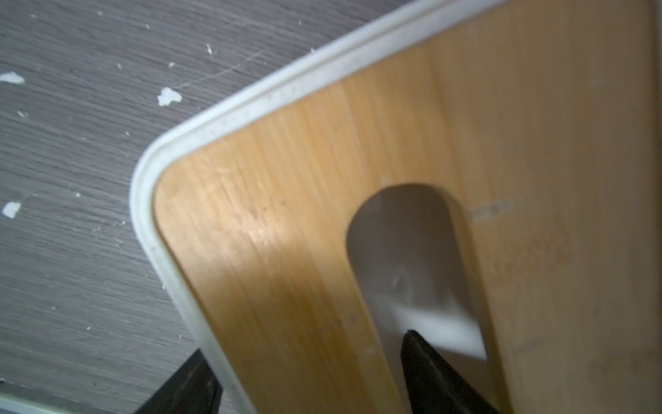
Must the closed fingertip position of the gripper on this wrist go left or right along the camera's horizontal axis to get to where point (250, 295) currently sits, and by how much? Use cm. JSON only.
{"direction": "left", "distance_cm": 1.8}

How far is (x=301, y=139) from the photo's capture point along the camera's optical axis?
5.3 centimetres

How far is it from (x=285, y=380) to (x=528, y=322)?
66mm

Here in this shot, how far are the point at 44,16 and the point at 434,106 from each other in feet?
0.533

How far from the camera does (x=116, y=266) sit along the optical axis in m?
0.128

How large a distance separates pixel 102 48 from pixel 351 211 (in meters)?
0.131

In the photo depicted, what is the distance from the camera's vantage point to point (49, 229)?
125 mm

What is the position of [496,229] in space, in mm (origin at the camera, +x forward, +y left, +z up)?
(57, -44, -5)

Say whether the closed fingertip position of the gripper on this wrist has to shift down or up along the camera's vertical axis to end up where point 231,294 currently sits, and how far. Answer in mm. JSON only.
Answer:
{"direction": "up", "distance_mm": 30}

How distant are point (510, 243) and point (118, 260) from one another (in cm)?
17.3

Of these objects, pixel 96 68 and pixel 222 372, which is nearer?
pixel 222 372

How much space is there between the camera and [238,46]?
3.92 inches

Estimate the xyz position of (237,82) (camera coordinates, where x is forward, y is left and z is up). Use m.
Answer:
(0.103, 0.036, 0.052)

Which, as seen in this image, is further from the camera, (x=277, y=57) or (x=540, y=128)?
(x=277, y=57)

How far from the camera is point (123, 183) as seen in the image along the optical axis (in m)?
0.117

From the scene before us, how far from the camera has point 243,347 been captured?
63 millimetres

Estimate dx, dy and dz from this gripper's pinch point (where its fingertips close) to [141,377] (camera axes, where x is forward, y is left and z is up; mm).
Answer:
(52, 113, -49)

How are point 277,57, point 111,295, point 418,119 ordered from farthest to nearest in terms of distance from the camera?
1. point 111,295
2. point 277,57
3. point 418,119

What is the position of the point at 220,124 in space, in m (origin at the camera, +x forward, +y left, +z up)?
(0.052, 0.022, 0.018)

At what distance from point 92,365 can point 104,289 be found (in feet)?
0.182

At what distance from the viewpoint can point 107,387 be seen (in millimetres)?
150

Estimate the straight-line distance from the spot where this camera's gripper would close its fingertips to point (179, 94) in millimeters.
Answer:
118

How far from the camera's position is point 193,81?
10.4 cm

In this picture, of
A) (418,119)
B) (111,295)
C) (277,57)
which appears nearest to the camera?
(418,119)

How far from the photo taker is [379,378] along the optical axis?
65 millimetres

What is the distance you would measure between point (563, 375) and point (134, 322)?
19.1 centimetres
